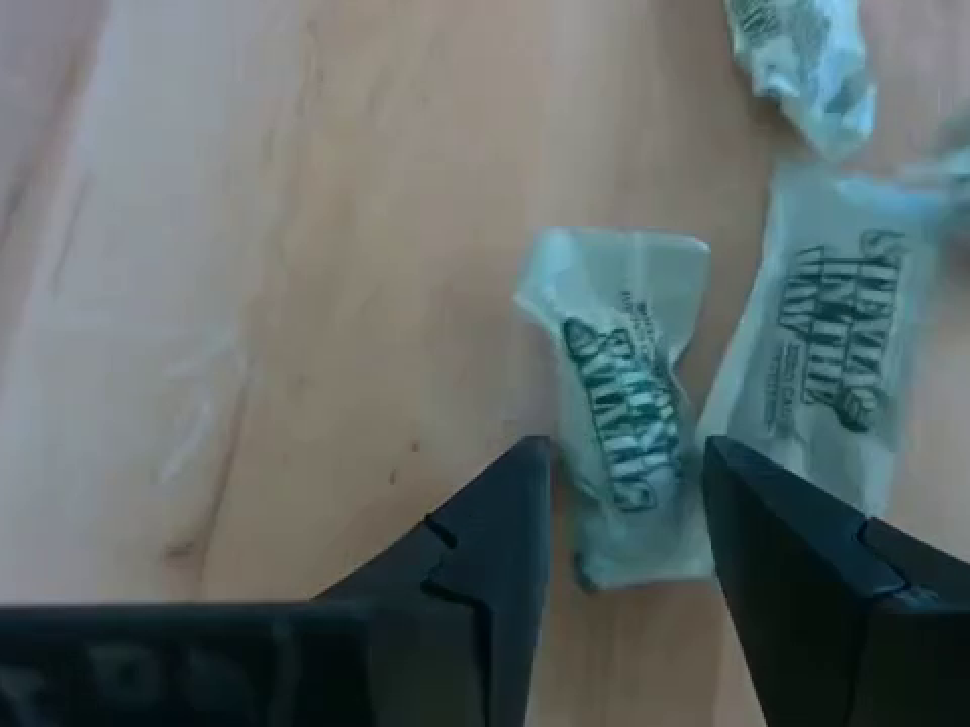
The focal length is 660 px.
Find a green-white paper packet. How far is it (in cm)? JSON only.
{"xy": [813, 376], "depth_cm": 10.8}
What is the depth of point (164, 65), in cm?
12.9
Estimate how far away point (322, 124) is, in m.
0.125
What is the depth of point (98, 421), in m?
0.117
